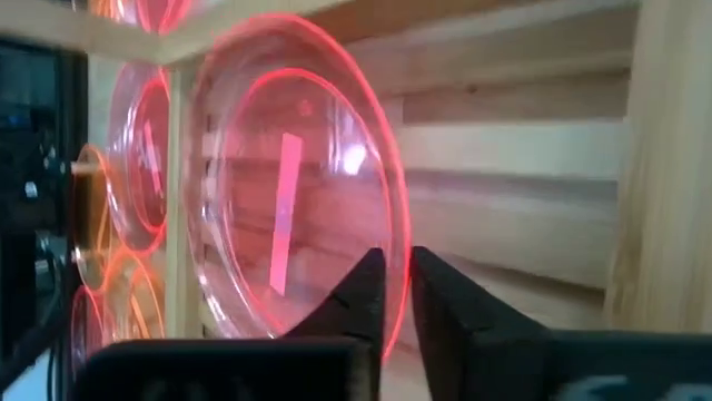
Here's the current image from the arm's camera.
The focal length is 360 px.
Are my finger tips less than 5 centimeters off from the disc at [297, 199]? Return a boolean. False
